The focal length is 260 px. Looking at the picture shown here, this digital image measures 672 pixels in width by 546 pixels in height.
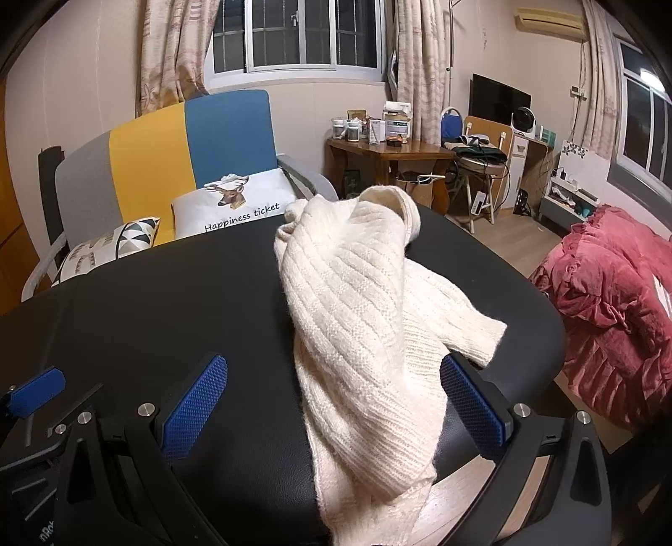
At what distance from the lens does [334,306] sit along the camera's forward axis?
237mm

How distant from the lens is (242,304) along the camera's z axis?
0.339m

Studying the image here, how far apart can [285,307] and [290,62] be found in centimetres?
147.6

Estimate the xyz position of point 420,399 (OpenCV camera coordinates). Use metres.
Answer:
(0.077, 0.101, 0.198)

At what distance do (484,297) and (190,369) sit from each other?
15.97 inches

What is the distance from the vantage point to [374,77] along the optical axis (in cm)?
127.0

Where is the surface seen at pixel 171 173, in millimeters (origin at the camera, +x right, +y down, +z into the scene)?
(-678, -460, 877)

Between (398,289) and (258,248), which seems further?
(258,248)

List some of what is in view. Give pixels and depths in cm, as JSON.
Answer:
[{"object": "cream knitted sweater", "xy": [361, 319], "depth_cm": 21.6}, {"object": "black counter", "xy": [168, 303], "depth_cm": 34.3}]

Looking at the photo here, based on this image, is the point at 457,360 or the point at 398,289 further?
the point at 398,289

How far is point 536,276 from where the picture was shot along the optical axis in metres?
0.578

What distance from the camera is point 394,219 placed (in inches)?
13.25

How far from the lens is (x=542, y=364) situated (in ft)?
0.782

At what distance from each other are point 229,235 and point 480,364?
49.0 cm

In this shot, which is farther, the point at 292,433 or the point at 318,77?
the point at 318,77

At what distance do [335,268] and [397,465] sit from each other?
0.202 m

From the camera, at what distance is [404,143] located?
1193mm

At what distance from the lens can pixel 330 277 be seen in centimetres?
27.3
